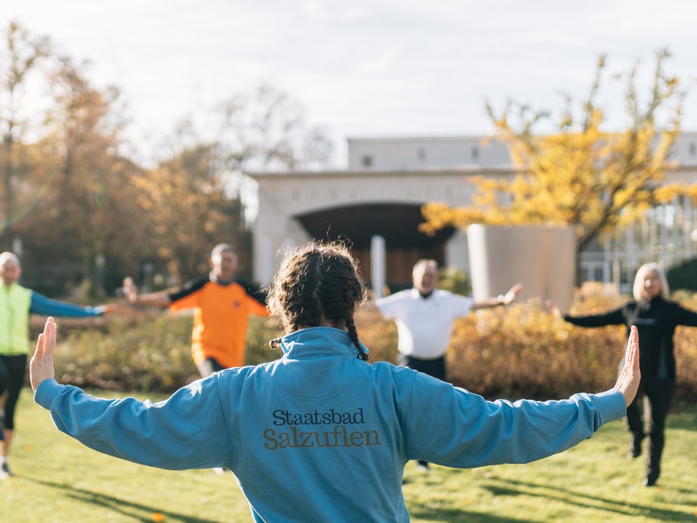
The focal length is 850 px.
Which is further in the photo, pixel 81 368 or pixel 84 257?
pixel 84 257

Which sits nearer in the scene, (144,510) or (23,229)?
(144,510)

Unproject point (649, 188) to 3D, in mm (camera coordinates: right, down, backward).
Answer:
(8472, -2071, -24492)

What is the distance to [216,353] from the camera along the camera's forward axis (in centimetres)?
738

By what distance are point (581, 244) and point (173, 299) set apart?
1359 centimetres

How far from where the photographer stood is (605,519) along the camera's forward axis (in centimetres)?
604

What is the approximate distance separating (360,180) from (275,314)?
32.6 m

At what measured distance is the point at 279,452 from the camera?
227cm

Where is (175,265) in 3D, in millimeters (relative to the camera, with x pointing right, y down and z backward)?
(-7581, 156, -36945)

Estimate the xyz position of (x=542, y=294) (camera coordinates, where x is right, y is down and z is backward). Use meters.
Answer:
(3.09, 0.53, -13.78)

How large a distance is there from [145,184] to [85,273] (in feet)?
23.3

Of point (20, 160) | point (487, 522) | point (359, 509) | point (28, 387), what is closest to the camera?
point (359, 509)

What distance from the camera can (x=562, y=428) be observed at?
2321mm

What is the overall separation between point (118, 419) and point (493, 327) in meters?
9.51

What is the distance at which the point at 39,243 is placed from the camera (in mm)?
38915

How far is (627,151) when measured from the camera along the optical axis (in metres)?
18.7

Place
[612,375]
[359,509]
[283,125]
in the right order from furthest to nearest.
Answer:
[283,125], [612,375], [359,509]

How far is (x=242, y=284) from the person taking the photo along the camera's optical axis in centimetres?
757

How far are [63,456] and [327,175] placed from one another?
27458 millimetres

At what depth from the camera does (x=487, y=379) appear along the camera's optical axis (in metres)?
11.1

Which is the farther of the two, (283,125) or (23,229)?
(283,125)

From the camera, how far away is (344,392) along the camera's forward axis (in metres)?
2.25

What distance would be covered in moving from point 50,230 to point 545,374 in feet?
100
